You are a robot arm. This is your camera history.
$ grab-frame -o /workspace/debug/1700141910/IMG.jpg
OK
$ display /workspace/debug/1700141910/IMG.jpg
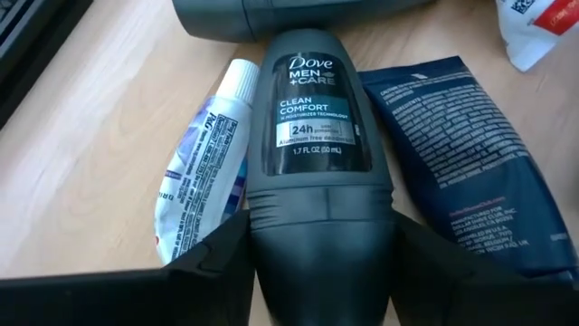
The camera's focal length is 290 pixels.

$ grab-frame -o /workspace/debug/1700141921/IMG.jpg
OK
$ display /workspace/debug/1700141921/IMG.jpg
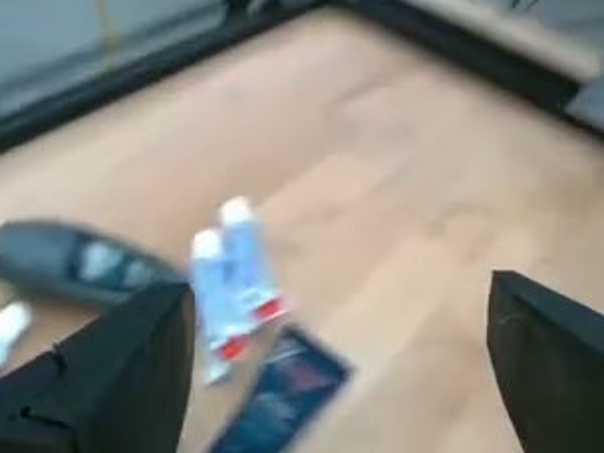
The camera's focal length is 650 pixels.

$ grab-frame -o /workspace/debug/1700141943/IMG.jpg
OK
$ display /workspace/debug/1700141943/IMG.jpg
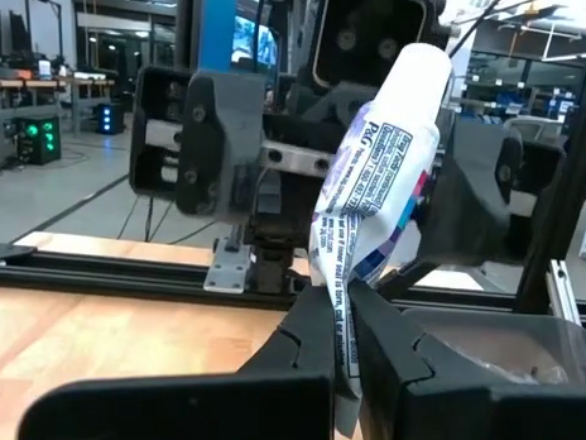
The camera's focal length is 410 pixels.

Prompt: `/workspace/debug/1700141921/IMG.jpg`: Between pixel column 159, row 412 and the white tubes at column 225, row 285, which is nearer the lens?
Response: pixel column 159, row 412

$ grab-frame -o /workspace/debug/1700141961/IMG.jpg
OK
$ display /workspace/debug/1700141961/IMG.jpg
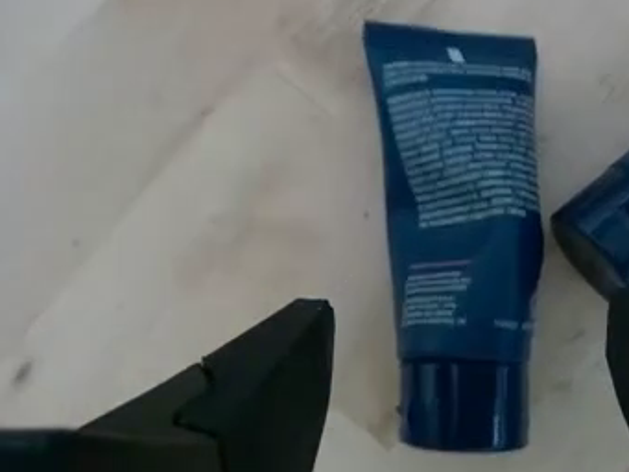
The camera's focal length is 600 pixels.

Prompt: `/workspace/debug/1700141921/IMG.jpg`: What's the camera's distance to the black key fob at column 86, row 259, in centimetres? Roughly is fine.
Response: roughly 35 centimeters

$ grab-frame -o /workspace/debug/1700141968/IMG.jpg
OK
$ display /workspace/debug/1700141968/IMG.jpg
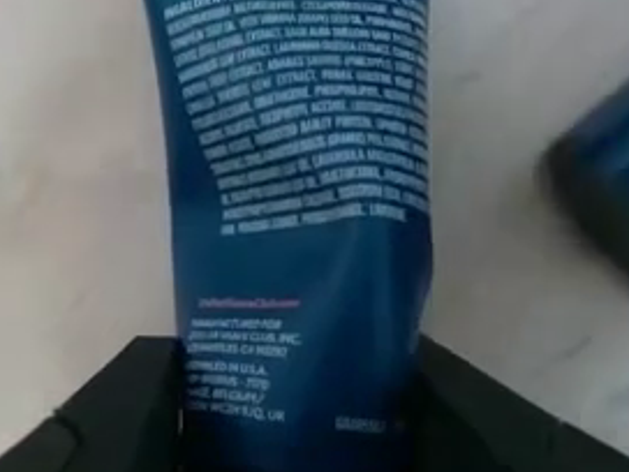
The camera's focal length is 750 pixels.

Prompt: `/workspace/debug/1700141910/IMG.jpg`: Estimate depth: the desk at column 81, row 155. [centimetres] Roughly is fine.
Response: roughly 15 centimeters

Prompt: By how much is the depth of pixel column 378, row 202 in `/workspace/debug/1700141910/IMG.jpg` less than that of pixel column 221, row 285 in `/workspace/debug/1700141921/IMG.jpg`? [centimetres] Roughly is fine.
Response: 30 centimeters

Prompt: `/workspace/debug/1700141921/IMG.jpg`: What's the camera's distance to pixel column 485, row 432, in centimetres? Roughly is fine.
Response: roughly 37 centimeters

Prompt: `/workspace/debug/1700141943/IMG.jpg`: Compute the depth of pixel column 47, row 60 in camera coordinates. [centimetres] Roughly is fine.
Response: roughly 426 centimeters

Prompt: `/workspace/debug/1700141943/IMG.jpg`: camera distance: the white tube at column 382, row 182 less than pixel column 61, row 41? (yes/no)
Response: yes

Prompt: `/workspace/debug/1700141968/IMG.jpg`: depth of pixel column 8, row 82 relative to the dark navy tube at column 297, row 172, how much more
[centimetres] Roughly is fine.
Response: roughly 3 centimeters

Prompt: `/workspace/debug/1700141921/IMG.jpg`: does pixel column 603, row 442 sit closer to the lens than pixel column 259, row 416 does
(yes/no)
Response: yes

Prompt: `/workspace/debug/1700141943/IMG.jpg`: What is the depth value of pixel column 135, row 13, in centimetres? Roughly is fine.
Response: roughly 448 centimeters

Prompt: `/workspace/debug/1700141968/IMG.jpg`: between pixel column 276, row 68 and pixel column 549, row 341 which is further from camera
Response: pixel column 549, row 341

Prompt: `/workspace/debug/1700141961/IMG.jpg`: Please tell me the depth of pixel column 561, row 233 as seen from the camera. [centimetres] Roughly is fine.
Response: roughly 13 centimeters

